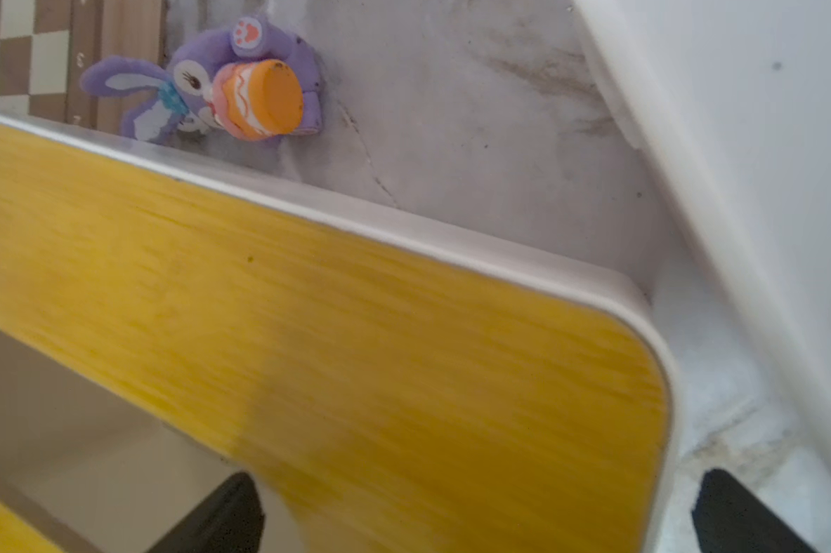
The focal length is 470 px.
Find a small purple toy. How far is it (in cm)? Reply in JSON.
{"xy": [239, 83], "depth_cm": 16.0}
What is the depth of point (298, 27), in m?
0.201
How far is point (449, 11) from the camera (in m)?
0.178
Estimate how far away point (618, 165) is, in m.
0.157
